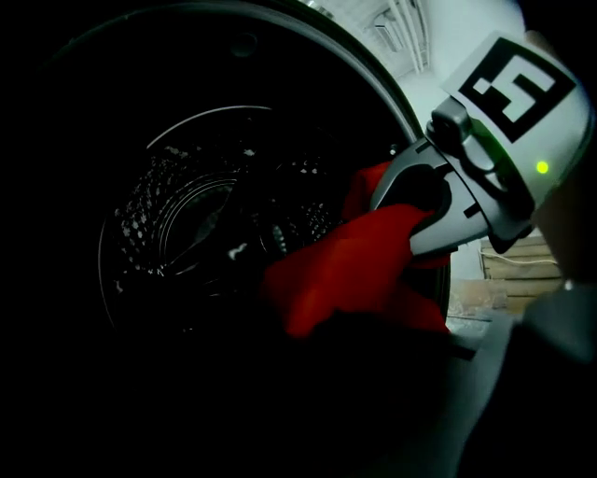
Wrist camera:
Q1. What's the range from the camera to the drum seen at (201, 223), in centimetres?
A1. 38.8 cm

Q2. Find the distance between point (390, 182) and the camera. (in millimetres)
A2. 115 mm

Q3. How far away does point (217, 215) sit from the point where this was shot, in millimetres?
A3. 414 mm

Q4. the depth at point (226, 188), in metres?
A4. 0.428 m

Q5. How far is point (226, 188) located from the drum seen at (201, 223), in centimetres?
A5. 14.4 cm

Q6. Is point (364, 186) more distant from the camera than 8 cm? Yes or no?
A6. yes

